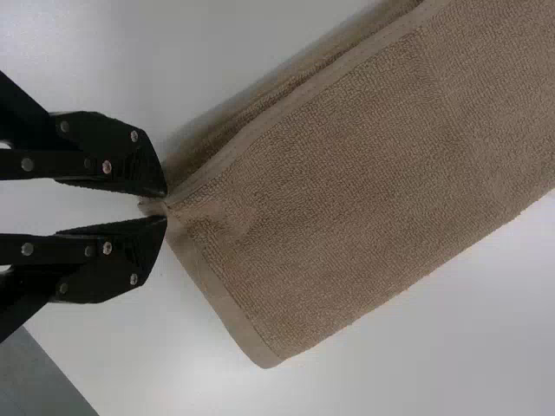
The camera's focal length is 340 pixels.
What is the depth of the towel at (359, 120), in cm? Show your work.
Real size ~ 17.2 cm
Opposite edges: (311, 45), (449, 258)
Size in pixels = sqrt((449 - 311)**2 + (258 - 45)**2) = 254 px
Depth = focal length * real size / size in pixels = 340 * 17.2 / 254 = 23.0 cm
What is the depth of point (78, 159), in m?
0.122
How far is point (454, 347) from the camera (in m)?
0.285
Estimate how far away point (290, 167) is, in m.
0.213
